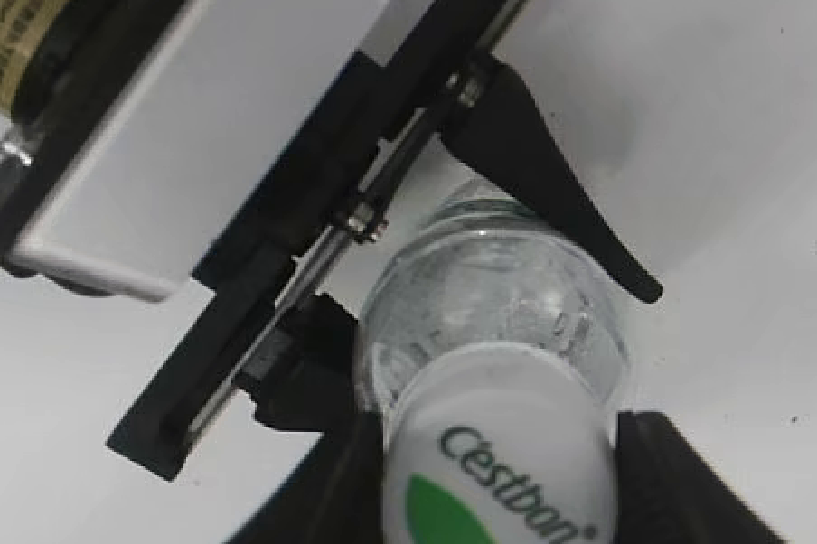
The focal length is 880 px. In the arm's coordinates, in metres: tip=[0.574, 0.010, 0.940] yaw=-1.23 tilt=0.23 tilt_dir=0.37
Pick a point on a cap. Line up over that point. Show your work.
Cap: pixel (501, 503)
Where the gripper would land: (501, 479)
Error right in the picture ≈ 0.000 m
Error up in the picture ≈ 0.000 m
Picture right, in the arm's axes = (cos(yaw), sin(yaw)) = (cos(-1.23), sin(-1.23)) = (0.334, -0.942)
Picture up, in the arm's axes = (-sin(yaw), cos(yaw)) = (0.942, 0.334)
Move = error right × picture right + error up × picture up = 0.000 × (0.334, -0.942) + 0.000 × (0.942, 0.334) = (0.000, 0.000) m
Goal = tip + move = (0.574, 0.010) + (0.000, 0.000) = (0.574, 0.010) m
Distance to move = √(0.000² + 0.000²) = 0.000 m
Lined up before the move (within 0.02 m)? 0.000 < 0.02, so yes
